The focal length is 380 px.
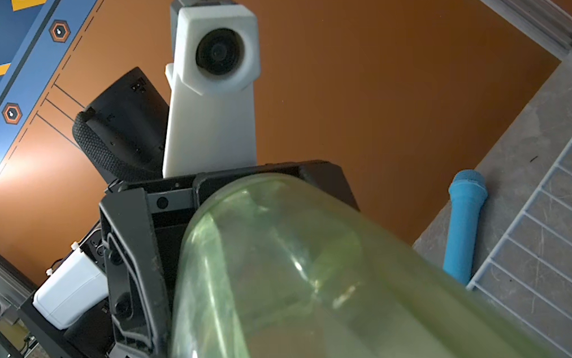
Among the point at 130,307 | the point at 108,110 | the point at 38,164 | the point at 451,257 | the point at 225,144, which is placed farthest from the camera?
the point at 38,164

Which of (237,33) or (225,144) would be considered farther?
(225,144)

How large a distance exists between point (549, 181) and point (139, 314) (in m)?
0.59

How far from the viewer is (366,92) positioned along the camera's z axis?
776 mm

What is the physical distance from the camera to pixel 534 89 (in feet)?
2.65

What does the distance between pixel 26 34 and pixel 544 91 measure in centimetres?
95.2

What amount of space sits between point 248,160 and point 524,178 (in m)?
0.56

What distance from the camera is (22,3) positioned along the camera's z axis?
2.196ft

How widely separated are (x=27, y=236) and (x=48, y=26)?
0.42m

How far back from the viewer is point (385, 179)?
80.4 centimetres

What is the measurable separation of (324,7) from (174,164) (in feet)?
2.12

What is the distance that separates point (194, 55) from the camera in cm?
15.4

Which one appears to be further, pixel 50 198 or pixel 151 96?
pixel 50 198

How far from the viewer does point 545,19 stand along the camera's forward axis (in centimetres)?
76.4

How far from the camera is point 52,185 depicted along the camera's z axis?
2.396 ft

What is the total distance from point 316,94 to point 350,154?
0.424 feet

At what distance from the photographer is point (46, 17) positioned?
2.230 ft

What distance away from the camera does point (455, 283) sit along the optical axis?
86 mm

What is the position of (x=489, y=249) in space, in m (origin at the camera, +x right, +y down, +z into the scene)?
(0.265, 0.087, 0.598)

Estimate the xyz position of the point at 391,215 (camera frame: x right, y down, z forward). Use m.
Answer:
(0.195, 0.065, 0.815)

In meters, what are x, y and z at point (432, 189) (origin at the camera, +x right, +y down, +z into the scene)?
(0.268, 0.016, 0.815)

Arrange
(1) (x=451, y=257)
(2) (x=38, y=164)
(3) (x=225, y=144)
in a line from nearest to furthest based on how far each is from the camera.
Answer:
(3) (x=225, y=144)
(1) (x=451, y=257)
(2) (x=38, y=164)

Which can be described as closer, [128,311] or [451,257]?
[128,311]
